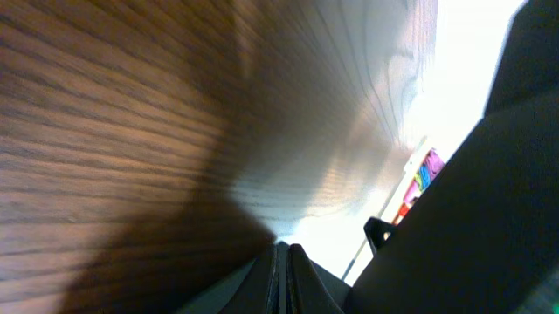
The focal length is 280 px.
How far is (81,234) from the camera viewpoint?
0.110 meters

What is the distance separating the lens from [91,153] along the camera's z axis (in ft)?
0.324

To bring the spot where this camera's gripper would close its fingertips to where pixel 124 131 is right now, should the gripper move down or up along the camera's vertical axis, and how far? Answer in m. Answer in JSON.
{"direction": "up", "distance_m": 0.043}

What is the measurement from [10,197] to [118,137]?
0.115 ft

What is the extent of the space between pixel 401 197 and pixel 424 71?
3.240 feet

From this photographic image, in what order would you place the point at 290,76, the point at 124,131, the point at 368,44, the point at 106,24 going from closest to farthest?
1. the point at 106,24
2. the point at 124,131
3. the point at 290,76
4. the point at 368,44

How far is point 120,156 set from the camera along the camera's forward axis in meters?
0.108

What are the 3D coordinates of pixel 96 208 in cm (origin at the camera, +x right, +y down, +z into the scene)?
(-7.3, 2.0, 11.0)

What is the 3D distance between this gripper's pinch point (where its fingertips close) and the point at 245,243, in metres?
0.151

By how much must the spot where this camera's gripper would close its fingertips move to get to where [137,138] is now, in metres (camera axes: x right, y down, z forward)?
(-0.055, -0.041, 0.015)

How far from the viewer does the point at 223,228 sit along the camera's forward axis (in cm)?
19.5

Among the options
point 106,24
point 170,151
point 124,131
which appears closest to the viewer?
point 106,24

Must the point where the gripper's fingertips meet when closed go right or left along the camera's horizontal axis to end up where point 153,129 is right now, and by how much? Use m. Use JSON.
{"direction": "left", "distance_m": 0.051}

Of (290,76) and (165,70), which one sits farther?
(290,76)

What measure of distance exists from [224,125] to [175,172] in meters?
0.034

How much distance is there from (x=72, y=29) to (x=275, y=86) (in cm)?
10.4

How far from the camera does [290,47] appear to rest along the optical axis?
0.523 feet

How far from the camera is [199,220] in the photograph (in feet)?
0.555

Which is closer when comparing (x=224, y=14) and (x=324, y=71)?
(x=224, y=14)

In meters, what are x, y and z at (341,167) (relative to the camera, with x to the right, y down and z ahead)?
(0.074, 0.012, 0.355)

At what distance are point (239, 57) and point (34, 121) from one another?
0.082 m

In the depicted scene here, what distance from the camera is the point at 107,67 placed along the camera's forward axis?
9.0 cm

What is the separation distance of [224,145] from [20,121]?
8.7cm

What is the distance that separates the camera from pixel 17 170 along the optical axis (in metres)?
0.083

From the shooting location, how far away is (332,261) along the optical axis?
2.200 ft

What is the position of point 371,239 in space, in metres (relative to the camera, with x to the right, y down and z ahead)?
(0.082, 0.075, 0.258)
